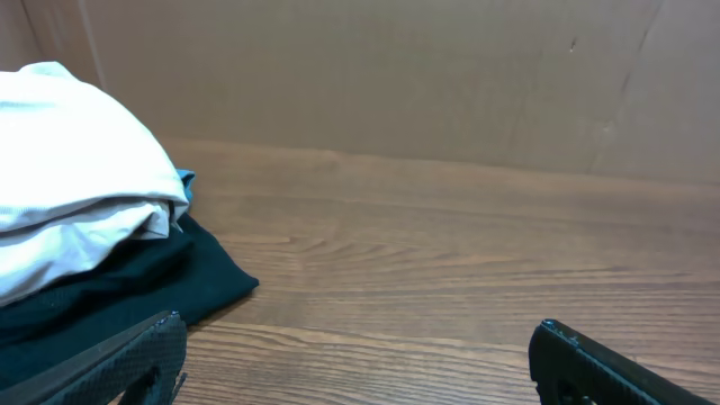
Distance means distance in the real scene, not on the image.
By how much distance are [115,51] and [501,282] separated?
63.0cm

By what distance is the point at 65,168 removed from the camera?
0.803 feet

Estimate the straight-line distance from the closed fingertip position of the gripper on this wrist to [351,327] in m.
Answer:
0.218

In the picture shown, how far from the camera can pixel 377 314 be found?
0.318 meters

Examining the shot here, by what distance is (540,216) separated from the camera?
19.06 inches

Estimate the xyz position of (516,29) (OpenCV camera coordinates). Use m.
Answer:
(0.224, -0.251, 0.522)

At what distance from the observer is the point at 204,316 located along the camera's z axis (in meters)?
0.298

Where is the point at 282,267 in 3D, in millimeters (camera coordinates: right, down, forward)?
(-78, 62, 360)

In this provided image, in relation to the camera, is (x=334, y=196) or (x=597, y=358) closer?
(x=597, y=358)

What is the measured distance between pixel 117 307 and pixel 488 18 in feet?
1.815

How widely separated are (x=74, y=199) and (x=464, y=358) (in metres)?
0.294

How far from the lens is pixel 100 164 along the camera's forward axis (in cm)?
25.8

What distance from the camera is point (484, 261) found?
15.44 inches

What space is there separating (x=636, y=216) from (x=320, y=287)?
456 mm

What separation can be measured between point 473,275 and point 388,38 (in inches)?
14.20

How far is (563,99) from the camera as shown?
0.567m

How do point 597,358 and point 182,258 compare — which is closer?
point 597,358

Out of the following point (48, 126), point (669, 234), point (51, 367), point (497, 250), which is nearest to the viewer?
point (51, 367)

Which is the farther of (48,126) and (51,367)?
(48,126)

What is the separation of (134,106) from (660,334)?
74.6 cm

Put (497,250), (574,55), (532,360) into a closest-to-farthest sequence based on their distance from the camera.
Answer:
(532,360), (497,250), (574,55)

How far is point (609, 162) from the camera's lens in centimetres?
61.3

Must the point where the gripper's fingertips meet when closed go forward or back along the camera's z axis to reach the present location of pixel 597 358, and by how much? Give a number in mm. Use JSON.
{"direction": "back", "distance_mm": 24}

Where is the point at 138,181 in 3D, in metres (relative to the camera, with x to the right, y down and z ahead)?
(-0.162, -0.016, 0.263)

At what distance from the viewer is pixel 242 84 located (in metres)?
0.571

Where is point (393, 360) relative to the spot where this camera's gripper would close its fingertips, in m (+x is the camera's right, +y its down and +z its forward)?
(0.025, 0.086, 0.183)

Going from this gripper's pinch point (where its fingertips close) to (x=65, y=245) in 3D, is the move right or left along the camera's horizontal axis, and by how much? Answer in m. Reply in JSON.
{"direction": "left", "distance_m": 0.184}
